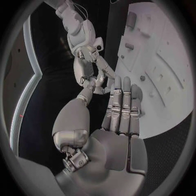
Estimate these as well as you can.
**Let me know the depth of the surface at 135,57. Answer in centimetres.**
16.8

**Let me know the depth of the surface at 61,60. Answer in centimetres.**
89.1

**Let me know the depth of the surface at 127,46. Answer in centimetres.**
15.8

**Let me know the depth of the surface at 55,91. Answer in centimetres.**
77.1

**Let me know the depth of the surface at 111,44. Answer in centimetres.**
37.4

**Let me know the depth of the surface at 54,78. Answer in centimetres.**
91.7

